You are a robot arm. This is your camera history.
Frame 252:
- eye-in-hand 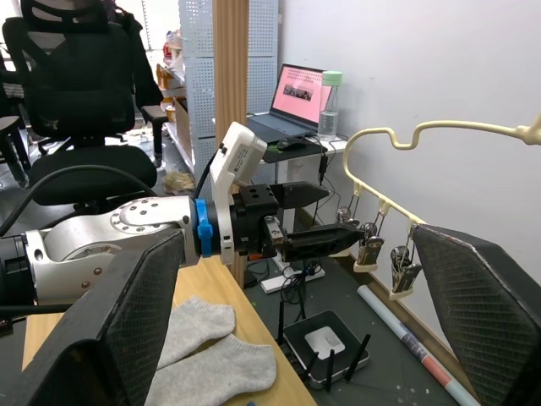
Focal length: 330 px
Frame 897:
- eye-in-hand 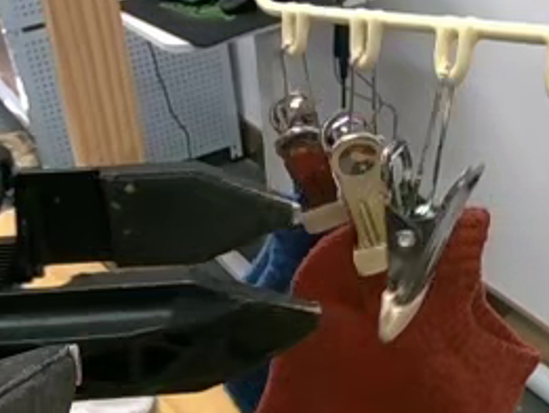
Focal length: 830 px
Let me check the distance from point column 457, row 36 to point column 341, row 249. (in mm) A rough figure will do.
67
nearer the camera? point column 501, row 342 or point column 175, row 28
point column 501, row 342
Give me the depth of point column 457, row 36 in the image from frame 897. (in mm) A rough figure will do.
200
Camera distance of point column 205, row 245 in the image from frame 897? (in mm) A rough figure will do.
224
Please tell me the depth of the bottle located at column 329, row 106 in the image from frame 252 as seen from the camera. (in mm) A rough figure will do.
1321
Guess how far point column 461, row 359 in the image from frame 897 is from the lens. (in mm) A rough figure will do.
271
